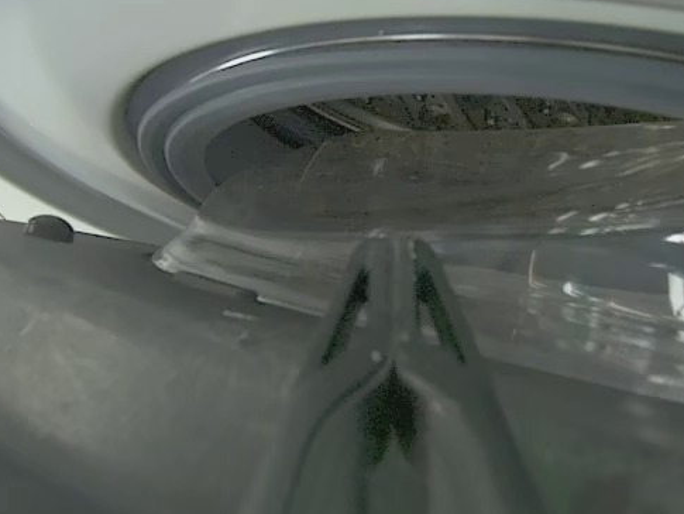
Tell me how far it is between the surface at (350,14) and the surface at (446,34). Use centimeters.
2.2 cm

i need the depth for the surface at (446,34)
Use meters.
0.155 m

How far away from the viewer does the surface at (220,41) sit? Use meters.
0.182 m

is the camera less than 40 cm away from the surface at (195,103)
Yes

